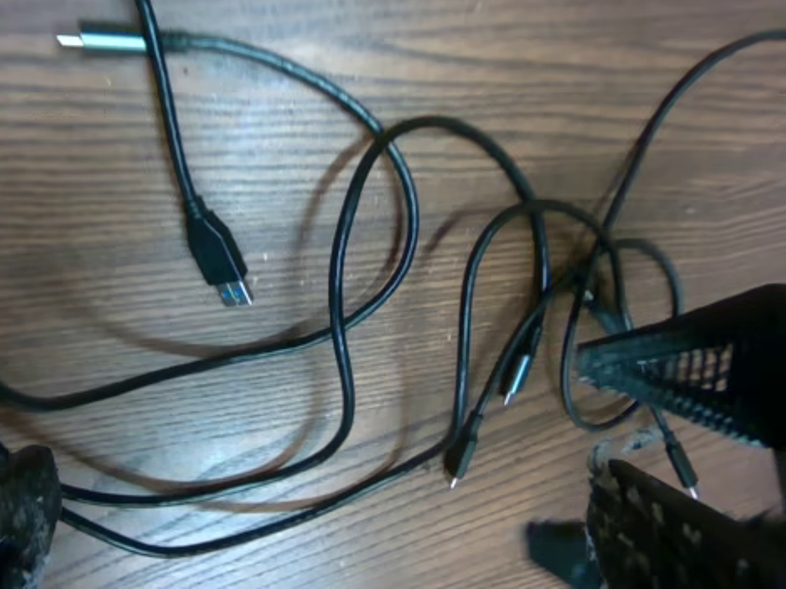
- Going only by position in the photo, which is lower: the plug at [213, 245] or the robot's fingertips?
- The robot's fingertips
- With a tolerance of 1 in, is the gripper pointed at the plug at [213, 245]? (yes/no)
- No
